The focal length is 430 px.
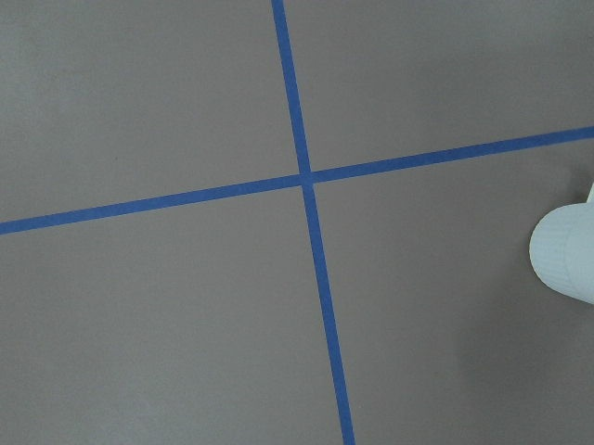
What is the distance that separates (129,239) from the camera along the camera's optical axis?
37.4 cm

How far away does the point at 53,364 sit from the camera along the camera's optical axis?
37.6 cm

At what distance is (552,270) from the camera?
1.116 ft

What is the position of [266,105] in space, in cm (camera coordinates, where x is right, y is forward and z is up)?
(-2.6, 37.1, 10.3)

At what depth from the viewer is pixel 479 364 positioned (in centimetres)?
37.2

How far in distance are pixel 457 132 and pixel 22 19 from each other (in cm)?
38.9

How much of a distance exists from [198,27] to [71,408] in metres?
0.349

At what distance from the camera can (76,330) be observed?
0.375 meters

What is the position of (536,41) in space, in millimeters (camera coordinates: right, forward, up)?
(204, 367, 157)

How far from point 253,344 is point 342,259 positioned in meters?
0.107

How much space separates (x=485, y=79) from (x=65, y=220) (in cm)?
38.1

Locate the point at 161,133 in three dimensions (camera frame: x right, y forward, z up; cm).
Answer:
(-11.8, 37.2, 7.9)

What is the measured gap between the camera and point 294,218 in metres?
0.372

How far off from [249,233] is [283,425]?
0.169m

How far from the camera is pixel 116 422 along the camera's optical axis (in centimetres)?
37.6

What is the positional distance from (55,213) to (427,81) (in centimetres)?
34.1

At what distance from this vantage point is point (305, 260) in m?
0.372

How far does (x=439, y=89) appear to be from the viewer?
36.9 centimetres
